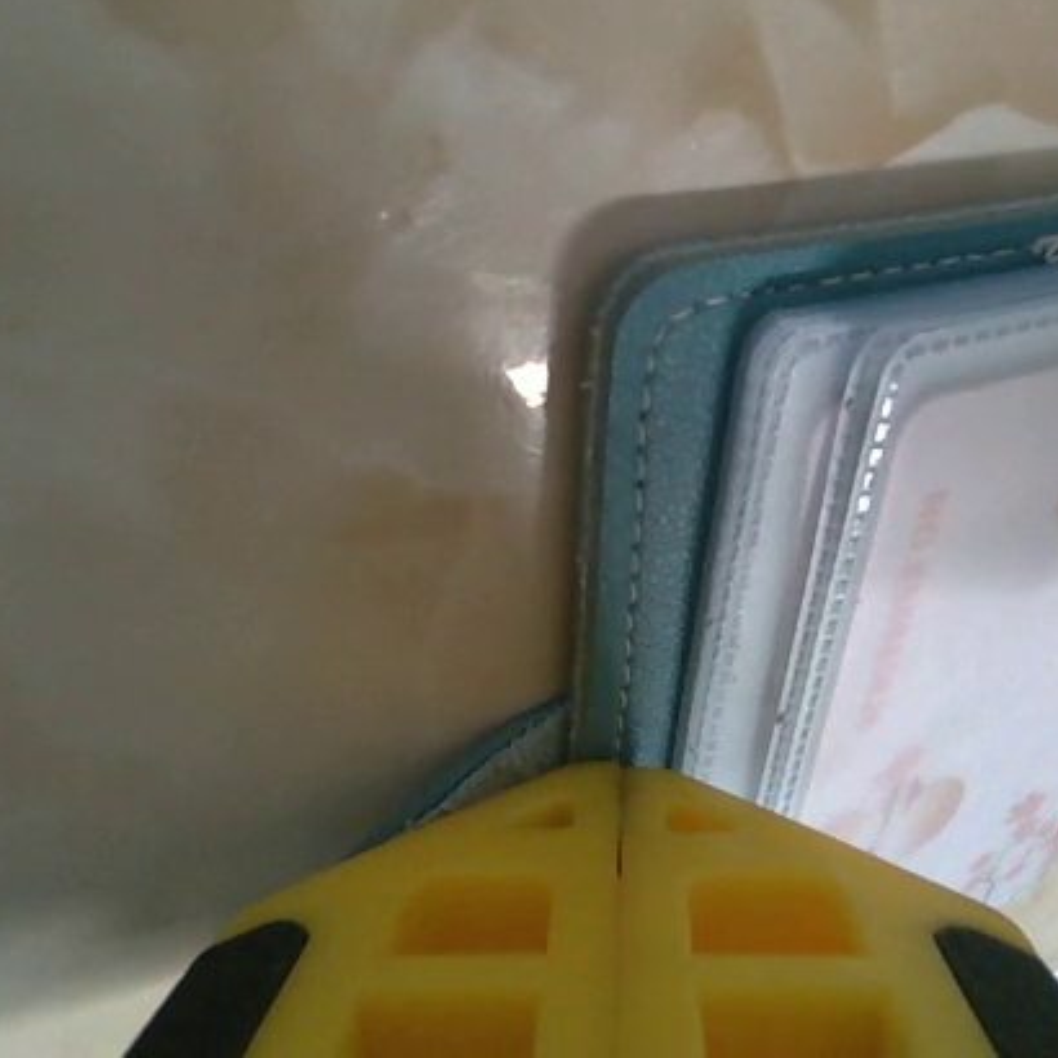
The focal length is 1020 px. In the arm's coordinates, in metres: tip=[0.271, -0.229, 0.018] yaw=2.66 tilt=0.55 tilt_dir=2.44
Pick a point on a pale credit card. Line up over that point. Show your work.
Pale credit card: at (1056, 501)
Where the gripper would land: (592, 777)
Gap right in the image ≈ 0.040 m
Gap up in the image ≈ 0.027 m
Image right, in the arm's axes = (cos(yaw), sin(yaw)) = (cos(2.66), sin(2.66)) = (-0.886, 0.463)
Image up, in the arm's axes = (-sin(yaw), cos(yaw)) = (-0.463, -0.886)
Move = gap right * image right + gap up * image up = 0.040 * (-0.886, 0.463) + 0.027 * (-0.463, -0.886) = (-0.048, -0.005) m
Target = tip + move = (0.271, -0.229) + (-0.048, -0.005) = (0.223, -0.234) m
Length of the move = sqrt((-0.048)^2 + (-0.005)^2) = 0.048 m
Lined up already (within 0.02 m)? 0.048 >= 0.02, so no
